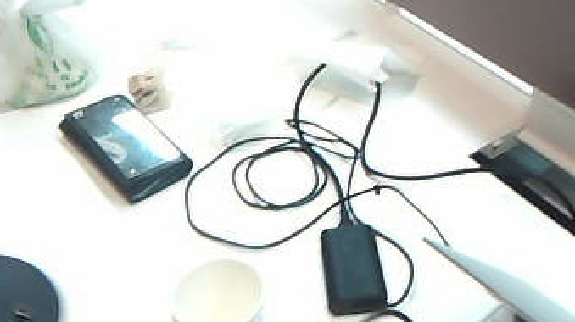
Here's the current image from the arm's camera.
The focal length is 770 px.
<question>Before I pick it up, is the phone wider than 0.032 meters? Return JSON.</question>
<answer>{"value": true}</answer>
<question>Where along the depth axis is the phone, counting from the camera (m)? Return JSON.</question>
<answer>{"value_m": 0.848}</answer>
